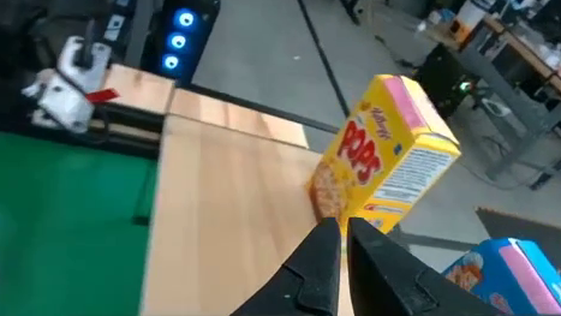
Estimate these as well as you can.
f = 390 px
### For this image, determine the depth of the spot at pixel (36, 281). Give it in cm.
Roughly 34.3 cm from the viewpoint.

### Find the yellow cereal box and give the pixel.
(386, 155)

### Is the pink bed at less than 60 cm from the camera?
I can't tell, because I don't see any pink bed.

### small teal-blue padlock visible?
No.

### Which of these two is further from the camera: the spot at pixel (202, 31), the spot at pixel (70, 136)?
I think the spot at pixel (202, 31).

